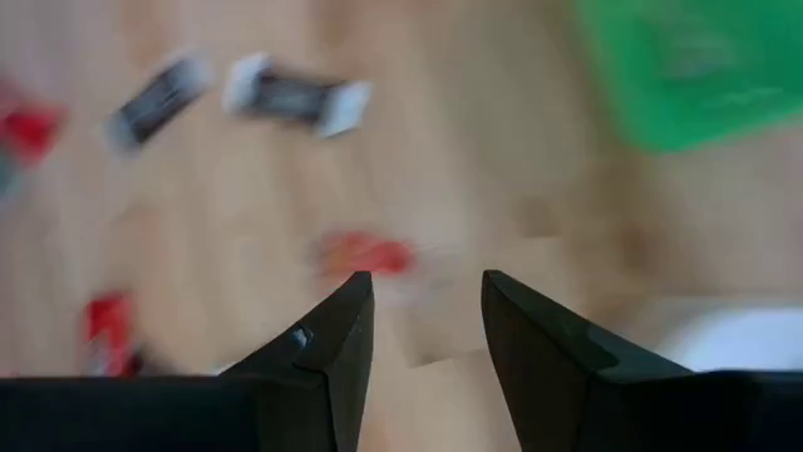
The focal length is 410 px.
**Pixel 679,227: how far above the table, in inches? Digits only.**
0.0

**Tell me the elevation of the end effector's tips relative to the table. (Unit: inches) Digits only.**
4.1

